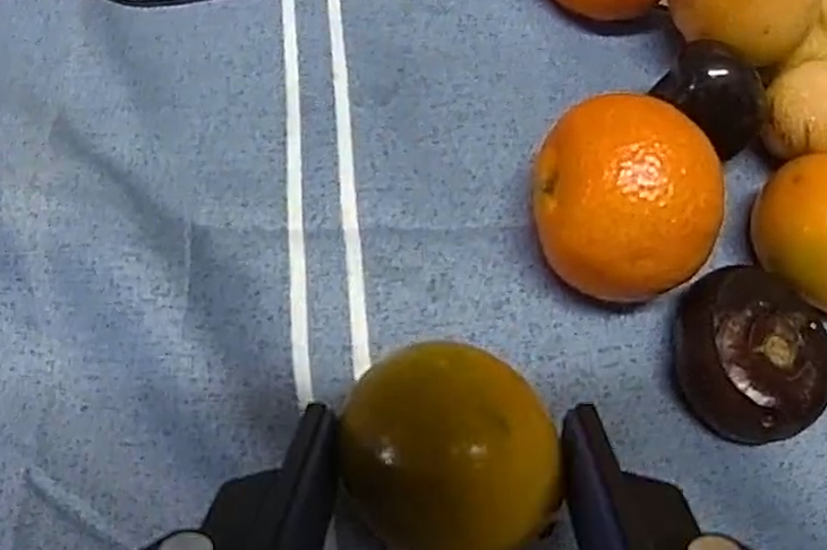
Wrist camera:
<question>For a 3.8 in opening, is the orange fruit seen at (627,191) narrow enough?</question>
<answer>Yes.</answer>
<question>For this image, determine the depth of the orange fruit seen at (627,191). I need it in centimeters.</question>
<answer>13.9 cm.</answer>
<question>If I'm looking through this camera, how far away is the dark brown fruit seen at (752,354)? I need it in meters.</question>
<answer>0.143 m.</answer>
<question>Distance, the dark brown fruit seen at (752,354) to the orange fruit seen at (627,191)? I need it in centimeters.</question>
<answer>4.8 cm.</answer>
